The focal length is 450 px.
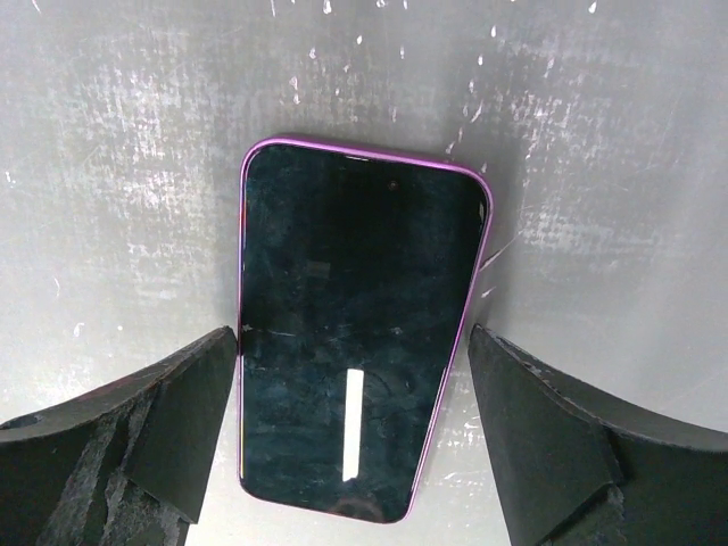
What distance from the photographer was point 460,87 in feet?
0.389

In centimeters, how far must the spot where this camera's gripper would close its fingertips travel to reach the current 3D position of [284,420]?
4.3

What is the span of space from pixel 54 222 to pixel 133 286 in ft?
0.104

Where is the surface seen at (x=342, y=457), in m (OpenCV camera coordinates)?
(-0.008, 0.069, 0.168)

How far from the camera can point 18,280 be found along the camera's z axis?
0.155 metres

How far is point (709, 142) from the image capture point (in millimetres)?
120

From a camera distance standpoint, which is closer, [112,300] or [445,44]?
[445,44]

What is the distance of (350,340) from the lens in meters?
0.145

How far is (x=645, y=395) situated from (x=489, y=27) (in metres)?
0.132

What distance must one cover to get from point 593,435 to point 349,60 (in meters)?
0.104

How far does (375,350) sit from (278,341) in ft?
0.107

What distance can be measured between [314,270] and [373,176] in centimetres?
3.4

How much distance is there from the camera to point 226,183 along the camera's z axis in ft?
0.442

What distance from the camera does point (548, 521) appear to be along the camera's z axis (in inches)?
3.49

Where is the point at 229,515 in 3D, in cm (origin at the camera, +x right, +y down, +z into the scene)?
(-6.1, 10.8, 20.0)

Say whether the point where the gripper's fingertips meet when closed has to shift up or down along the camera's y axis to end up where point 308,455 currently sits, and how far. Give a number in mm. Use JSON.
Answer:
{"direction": "down", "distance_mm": 48}

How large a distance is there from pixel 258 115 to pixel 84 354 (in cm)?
11.4

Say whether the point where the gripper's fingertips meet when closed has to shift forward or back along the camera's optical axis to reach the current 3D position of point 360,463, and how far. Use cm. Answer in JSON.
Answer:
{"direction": "forward", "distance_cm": 2.0}

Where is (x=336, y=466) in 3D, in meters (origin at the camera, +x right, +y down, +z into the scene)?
(-0.011, 0.073, 0.171)

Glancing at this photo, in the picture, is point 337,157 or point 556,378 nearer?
point 556,378

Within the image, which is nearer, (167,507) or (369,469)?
(167,507)

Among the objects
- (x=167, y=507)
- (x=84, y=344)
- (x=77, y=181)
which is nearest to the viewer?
(x=167, y=507)

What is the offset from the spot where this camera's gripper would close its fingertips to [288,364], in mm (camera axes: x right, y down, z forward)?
(-22, 10, 2)

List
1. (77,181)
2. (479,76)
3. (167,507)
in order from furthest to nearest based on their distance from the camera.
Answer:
1. (77,181)
2. (479,76)
3. (167,507)

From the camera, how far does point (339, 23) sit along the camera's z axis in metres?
0.114

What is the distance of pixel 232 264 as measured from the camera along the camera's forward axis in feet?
0.479

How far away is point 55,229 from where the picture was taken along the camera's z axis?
0.477ft
